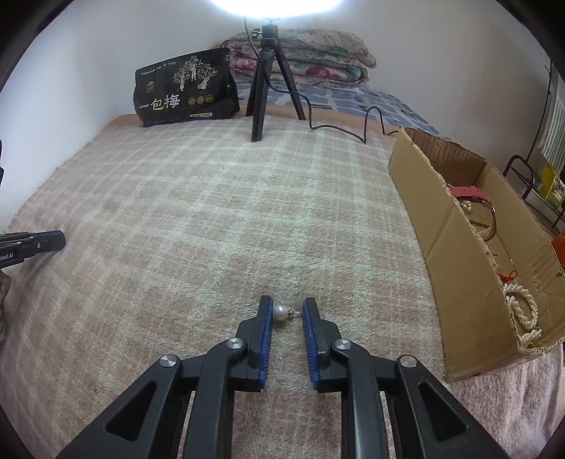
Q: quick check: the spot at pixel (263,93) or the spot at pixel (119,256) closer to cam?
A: spot at pixel (119,256)
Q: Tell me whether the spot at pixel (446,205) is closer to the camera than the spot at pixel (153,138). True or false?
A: true
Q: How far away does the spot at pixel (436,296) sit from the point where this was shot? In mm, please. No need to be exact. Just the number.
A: 128
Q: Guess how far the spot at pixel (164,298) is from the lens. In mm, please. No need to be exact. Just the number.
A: 124
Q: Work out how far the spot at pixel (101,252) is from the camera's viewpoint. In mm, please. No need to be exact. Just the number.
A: 143
